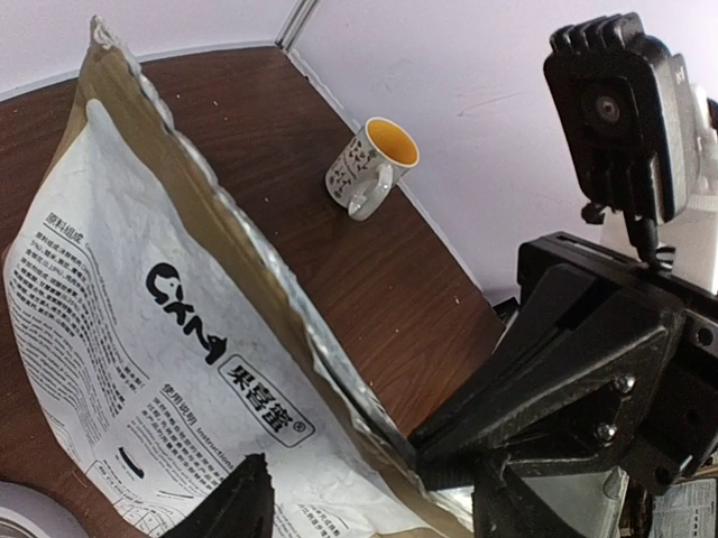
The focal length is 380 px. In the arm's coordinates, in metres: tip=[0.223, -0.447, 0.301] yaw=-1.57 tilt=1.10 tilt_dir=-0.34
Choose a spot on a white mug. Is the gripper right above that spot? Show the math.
White mug: pixel (357, 185)
Going straight down, the gripper lands at: (299, 479)
Offset right in the image: about 0.113 m
Offset up in the image: about 0.369 m
Image right, in the arm's axes = (cos(yaw), sin(yaw)) = (cos(-1.57), sin(-1.57)) = (0.001, -1.000)
Image up, in the arm's axes = (-sin(yaw), cos(yaw)) = (1.000, 0.001)
Move = offset right * image right + offset up * image up = 0.113 * (0.001, -1.000) + 0.369 * (1.000, 0.001) = (0.369, -0.113) m
New position = tip + move = (0.223, -0.447) + (0.369, -0.113) = (0.592, -0.560) m
Length of the move = sqrt(0.369^2 + (-0.113)^2) = 0.386 m
Lined up (within 0.02 m)? 0.386 >= 0.02, so no
